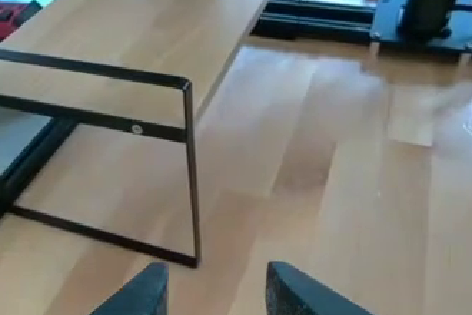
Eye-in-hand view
To center on the wooden board located at x=158, y=15, the arm must translate left.
The along-axis distance from the fingertips to the wooden board located at x=158, y=15 works out to 342 millimetres.
On the wrist cam picture, the wooden board located at x=158, y=15 is away from where the fingers aim, vertically, by 68 millimetres up.
